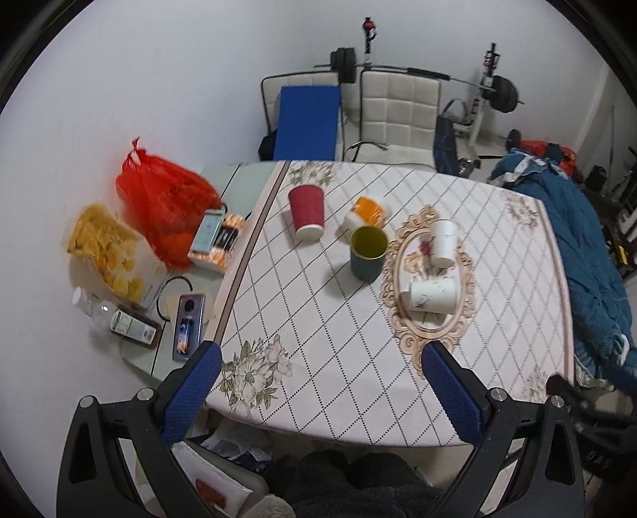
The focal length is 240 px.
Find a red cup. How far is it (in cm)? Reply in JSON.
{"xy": [306, 198], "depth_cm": 51.7}
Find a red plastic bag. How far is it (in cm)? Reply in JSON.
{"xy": [167, 198], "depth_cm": 47.3}
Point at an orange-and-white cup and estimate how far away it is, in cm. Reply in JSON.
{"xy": [372, 209], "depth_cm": 49.3}
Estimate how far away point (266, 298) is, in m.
0.50
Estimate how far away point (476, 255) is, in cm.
49.1
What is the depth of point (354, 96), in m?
1.66
